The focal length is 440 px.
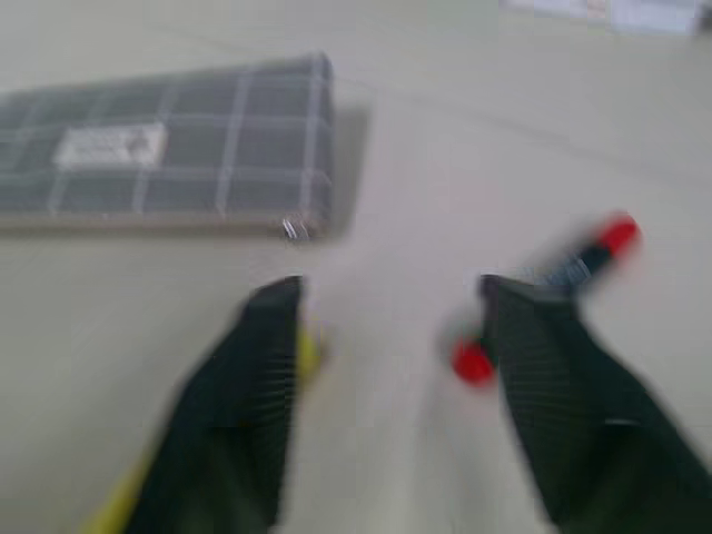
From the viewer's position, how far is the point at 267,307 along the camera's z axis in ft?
0.27

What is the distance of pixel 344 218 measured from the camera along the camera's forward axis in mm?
224

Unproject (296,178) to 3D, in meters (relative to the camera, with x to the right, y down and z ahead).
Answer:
(-0.026, -0.043, 0.214)

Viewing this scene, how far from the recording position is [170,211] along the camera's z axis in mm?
205

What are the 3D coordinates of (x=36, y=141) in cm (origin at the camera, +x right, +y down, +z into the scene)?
(-17.3, -6.9, 23.9)

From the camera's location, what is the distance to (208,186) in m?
0.21

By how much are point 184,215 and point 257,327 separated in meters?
0.15

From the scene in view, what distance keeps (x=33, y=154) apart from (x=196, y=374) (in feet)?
0.77

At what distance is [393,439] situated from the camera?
14.7 cm

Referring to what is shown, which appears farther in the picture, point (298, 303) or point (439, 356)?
point (439, 356)

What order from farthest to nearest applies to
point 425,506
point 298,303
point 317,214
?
point 317,214, point 425,506, point 298,303

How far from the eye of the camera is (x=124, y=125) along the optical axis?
0.24 metres

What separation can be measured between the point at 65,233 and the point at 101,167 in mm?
38

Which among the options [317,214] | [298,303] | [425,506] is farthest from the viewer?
[317,214]

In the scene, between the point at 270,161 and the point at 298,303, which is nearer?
the point at 298,303

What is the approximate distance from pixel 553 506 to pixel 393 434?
0.08m

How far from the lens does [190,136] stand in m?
0.23

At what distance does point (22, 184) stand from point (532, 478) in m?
0.26

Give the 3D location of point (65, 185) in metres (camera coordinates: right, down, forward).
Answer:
(-0.143, -0.041, 0.218)

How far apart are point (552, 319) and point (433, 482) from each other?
0.09 meters

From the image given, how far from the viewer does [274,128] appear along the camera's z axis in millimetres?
233

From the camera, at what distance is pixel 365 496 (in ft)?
0.44

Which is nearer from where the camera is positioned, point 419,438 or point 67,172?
point 419,438
